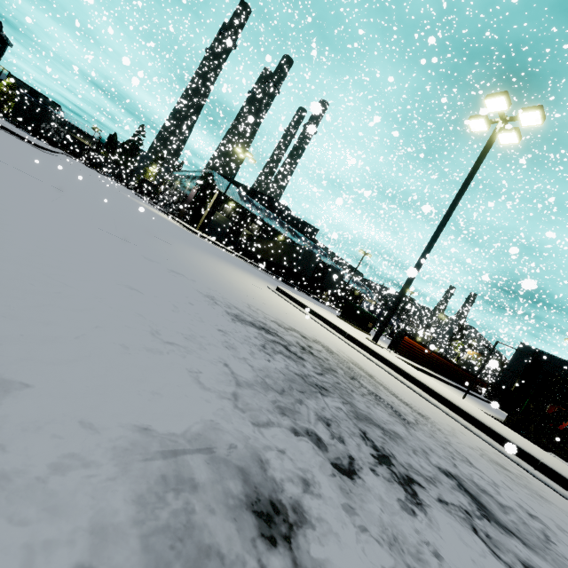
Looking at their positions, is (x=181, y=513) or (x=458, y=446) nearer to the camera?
(x=181, y=513)

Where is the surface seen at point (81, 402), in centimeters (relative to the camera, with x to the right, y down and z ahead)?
(-83, 49, 117)

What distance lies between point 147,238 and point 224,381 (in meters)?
5.94

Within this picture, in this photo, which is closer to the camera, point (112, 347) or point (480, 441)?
point (112, 347)

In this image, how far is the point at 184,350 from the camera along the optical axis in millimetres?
2152

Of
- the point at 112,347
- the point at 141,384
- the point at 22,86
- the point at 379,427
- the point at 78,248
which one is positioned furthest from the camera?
the point at 22,86

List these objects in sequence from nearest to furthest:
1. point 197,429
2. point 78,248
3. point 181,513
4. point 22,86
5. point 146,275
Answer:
point 181,513 → point 197,429 → point 78,248 → point 146,275 → point 22,86

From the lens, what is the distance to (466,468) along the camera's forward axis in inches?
125

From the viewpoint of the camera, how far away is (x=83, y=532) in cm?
77

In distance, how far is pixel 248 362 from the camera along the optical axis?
2.64 meters

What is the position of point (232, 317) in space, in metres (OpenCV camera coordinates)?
(-0.71, 0.46, 3.95)

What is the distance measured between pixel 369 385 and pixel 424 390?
3.14 meters

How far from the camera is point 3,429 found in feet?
3.01

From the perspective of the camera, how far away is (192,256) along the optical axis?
8.23 metres

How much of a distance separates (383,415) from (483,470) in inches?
55.0

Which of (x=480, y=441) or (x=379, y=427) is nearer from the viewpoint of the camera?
(x=379, y=427)

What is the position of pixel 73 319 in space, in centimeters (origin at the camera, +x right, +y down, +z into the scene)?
(-129, 22, 174)

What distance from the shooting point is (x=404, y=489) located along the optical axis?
6.36 ft

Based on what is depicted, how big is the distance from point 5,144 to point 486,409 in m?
21.9

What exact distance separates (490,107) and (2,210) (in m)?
14.3

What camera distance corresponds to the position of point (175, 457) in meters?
1.16

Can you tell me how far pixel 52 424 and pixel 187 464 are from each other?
515mm

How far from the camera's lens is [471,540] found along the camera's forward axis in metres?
1.78
